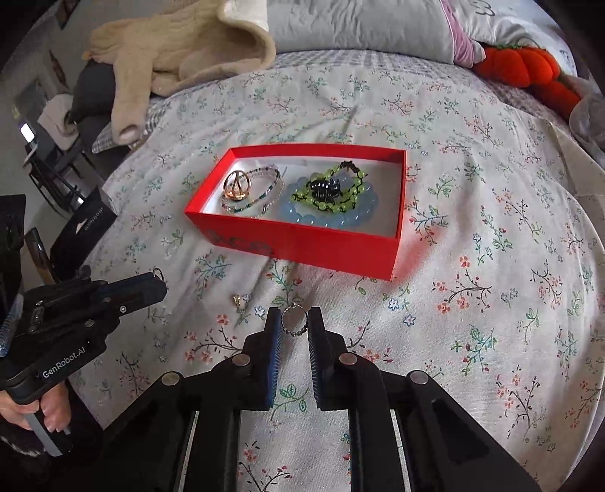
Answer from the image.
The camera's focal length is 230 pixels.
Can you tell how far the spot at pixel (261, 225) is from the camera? The spot at pixel (261, 225) sits about 16.8 centimeters away.
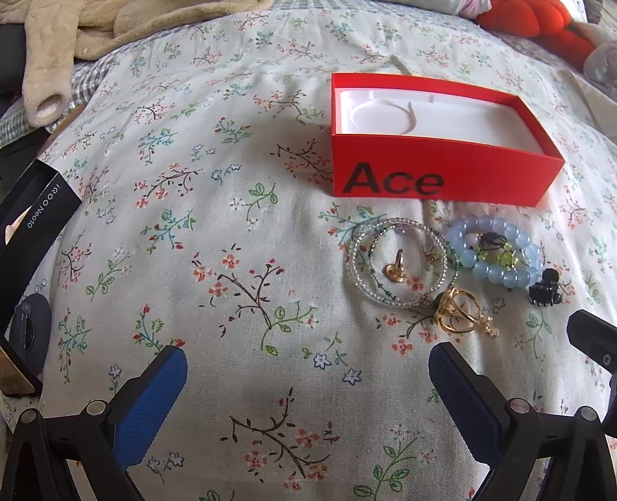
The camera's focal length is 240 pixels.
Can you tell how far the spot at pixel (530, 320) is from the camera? The spot at pixel (530, 320) sits about 13.8 centimeters away.
